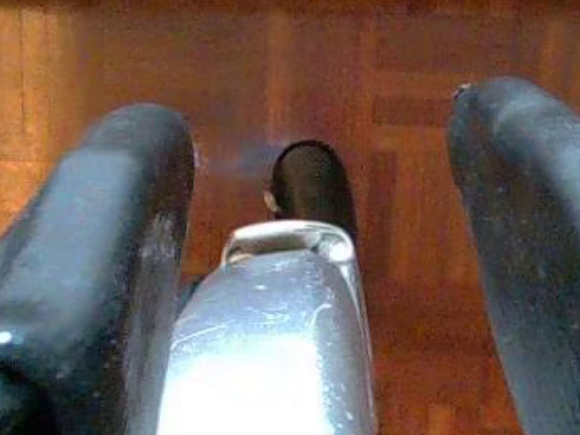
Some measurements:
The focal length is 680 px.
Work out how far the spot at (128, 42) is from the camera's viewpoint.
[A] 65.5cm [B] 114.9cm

[A] 65.5cm

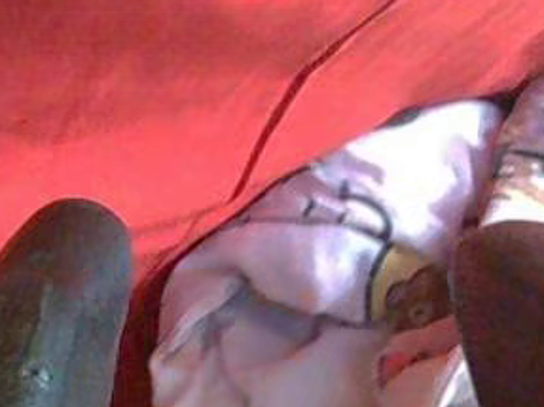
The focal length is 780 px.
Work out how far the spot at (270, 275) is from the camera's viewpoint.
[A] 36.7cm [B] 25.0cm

[A] 36.7cm

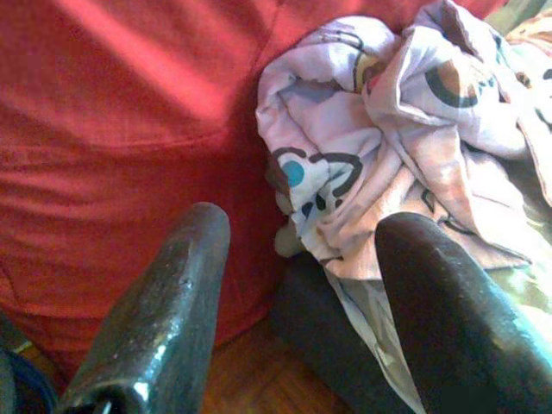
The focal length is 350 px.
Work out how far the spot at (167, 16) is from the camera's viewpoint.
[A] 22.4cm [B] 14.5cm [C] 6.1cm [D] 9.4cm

[A] 22.4cm

